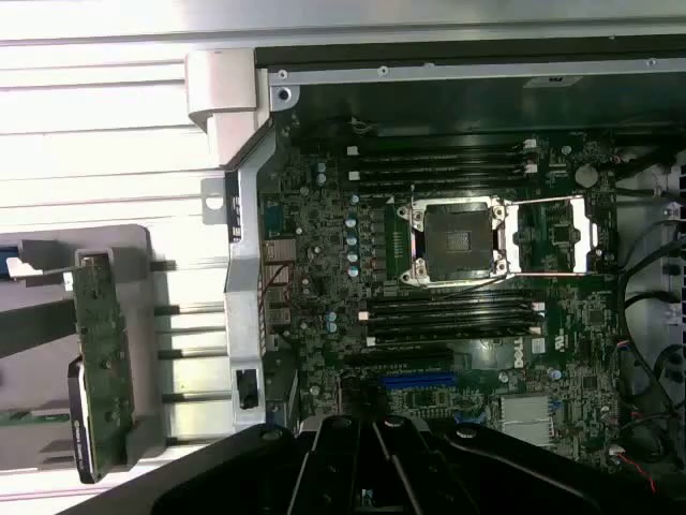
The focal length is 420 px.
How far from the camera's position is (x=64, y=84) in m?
0.365

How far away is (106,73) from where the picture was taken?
36.6cm

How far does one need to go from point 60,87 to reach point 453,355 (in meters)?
0.415

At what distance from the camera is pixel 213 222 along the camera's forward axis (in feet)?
0.731

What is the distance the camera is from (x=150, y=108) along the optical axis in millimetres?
367

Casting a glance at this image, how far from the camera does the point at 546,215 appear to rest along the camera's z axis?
36.1 cm

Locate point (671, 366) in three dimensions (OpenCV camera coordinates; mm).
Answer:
(292, 92, 370)

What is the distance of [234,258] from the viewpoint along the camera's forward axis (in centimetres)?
22.3

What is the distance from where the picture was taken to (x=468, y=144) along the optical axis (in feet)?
1.169

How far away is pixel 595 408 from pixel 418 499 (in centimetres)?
37.2

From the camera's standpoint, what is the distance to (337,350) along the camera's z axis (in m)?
0.361

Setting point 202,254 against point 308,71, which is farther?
point 202,254

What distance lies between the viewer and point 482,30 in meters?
0.363

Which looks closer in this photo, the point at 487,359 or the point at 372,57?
the point at 372,57

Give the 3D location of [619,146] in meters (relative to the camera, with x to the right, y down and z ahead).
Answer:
(0.245, -0.102, 0.369)

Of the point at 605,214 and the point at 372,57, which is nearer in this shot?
the point at 372,57

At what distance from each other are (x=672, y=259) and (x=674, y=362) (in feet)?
0.299

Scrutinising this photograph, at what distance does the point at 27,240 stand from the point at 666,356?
54.4 centimetres

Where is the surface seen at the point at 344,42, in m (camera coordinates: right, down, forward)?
(0.002, -0.192, 0.365)

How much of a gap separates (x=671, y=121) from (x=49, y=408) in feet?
1.877

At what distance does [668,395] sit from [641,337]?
0.168 feet
